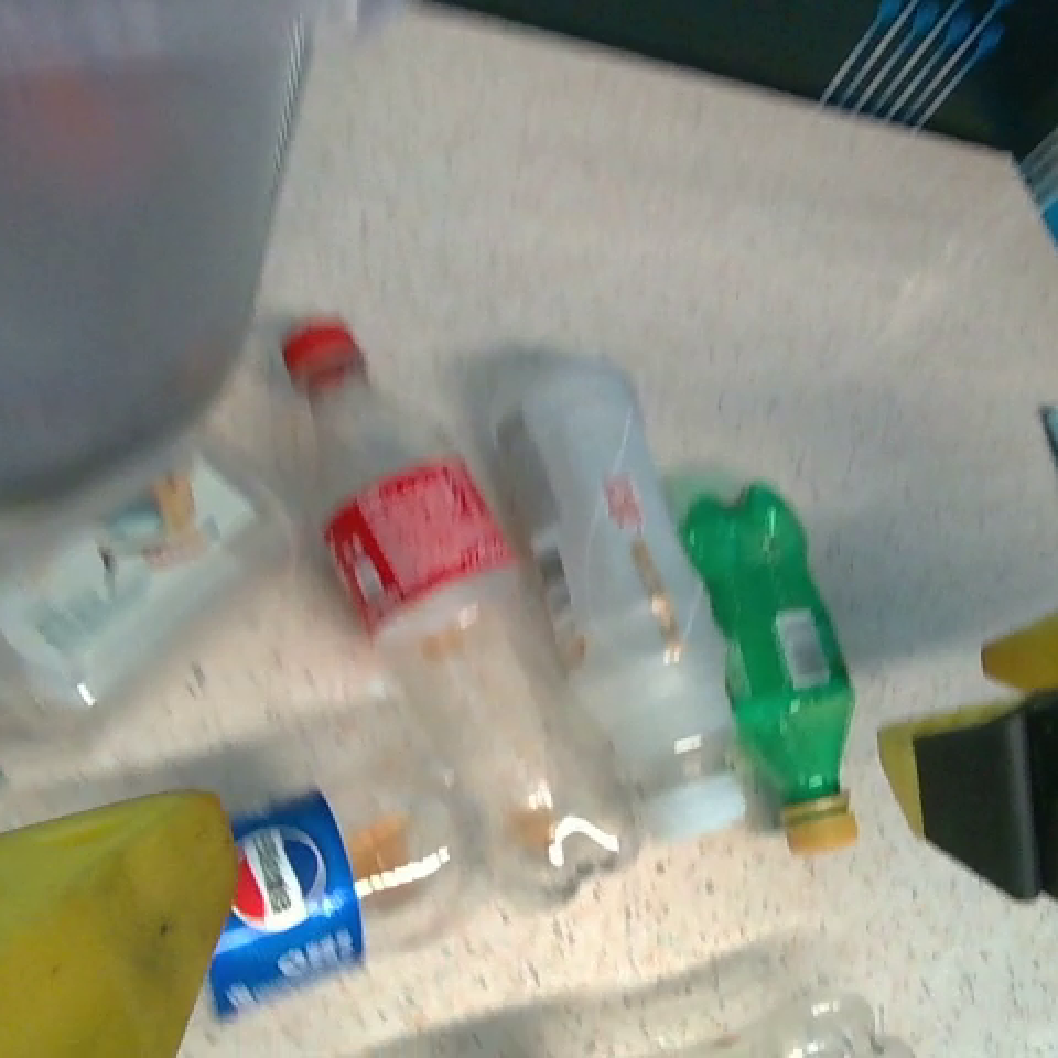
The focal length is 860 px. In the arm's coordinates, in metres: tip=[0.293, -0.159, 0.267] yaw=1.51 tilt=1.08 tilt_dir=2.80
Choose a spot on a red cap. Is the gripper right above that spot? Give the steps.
Red cap: at (322, 347)
Where the gripper would land: (339, 956)
Gap right in the image ≈ -0.047 m
Gap up in the image ≈ 0.219 m
Image right, in the arm's axes = (cos(yaw), sin(yaw)) = (cos(1.51), sin(1.51)) = (0.061, 0.998)
Image up, in the arm's axes = (-sin(yaw), cos(yaw)) = (-0.998, 0.061)
Move = gap right × image right + gap up × image up = -0.047 × (0.061, 0.998) + 0.219 × (-0.998, 0.061) = (-0.221, -0.034) m
Target = tip + move = (0.293, -0.159) + (-0.221, -0.034) = (0.072, -0.193) m
Distance to move = √((-0.221)² + (-0.034)²) = 0.224 m
Lined up (within 0.02 m)? 0.224 ≥ 0.02, so no
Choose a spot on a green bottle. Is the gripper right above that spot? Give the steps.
Green bottle: at (787, 677)
Where the gripper would land: (339, 956)
Gap right in the image ≈ 0.158 m
Gap up in the image ≈ 0.112 m
Image right, in the arm's axes = (cos(yaw), sin(yaw)) = (cos(1.51), sin(1.51)) = (0.061, 0.998)
Image up, in the arm's axes = (-sin(yaw), cos(yaw)) = (-0.998, 0.061)
Move = gap right × image right + gap up × image up = 0.158 × (0.061, 0.998) + 0.112 × (-0.998, 0.061) = (-0.102, 0.165) m
Target = tip + move = (0.293, -0.159) + (-0.102, 0.165) = (0.191, 0.006) m
Distance to move = √((-0.102)² + 0.165²) = 0.194 m
Lined up (within 0.02 m)? 0.194 ≥ 0.02, so no
